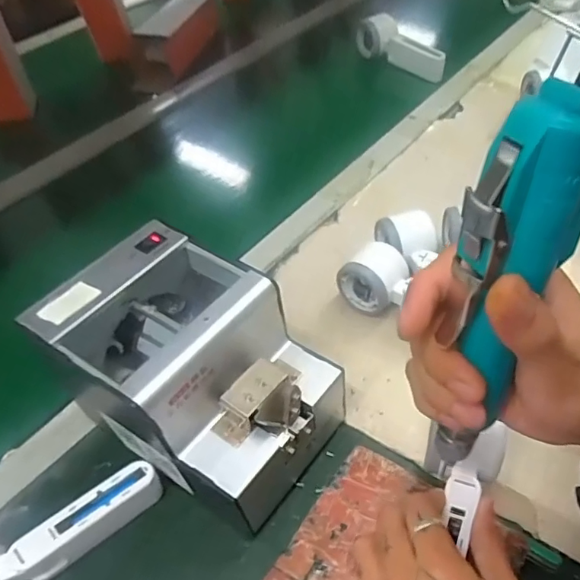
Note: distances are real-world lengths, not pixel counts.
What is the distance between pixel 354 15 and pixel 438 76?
63.0cm

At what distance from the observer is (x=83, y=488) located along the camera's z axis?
0.44m

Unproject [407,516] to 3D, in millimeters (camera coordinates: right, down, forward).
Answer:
(69, 133, 289)

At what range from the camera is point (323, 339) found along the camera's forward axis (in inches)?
20.17

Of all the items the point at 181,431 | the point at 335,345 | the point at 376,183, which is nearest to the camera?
the point at 181,431

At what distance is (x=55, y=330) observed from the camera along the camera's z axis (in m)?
0.37

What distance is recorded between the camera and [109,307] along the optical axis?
15.40 inches

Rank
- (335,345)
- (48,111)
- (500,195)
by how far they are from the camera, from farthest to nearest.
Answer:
(48,111) > (335,345) > (500,195)

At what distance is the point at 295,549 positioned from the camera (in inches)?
13.71

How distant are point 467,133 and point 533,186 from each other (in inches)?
24.75

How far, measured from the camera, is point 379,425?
44.5 centimetres

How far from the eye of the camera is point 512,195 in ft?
0.58

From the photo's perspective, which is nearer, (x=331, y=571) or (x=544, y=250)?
(x=544, y=250)

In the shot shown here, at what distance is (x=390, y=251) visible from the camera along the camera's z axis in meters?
0.52

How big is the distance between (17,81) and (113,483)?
66.8cm

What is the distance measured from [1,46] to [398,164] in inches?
22.02

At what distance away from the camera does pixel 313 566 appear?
13.33 inches

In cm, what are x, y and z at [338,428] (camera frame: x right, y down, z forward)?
(4.4, 12.3, 44.9)

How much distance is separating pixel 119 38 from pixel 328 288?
60.3 centimetres

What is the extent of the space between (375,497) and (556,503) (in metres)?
0.15

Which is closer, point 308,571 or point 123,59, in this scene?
point 308,571

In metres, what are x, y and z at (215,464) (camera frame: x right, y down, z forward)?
(-0.048, 0.120, 0.358)
